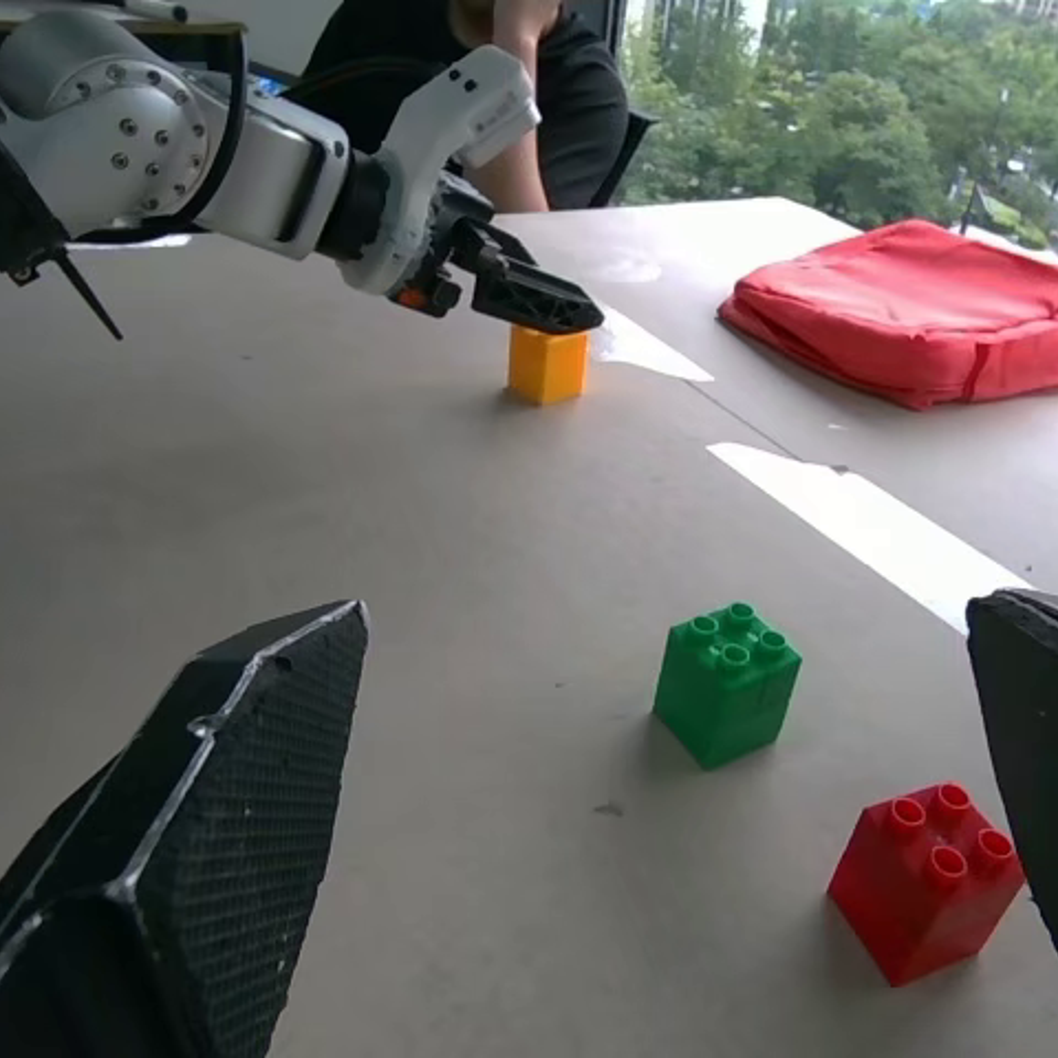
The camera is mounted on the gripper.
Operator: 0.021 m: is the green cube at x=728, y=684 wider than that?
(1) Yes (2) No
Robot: 1
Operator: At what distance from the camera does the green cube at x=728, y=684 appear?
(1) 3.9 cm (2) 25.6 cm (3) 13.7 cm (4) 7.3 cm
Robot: 2
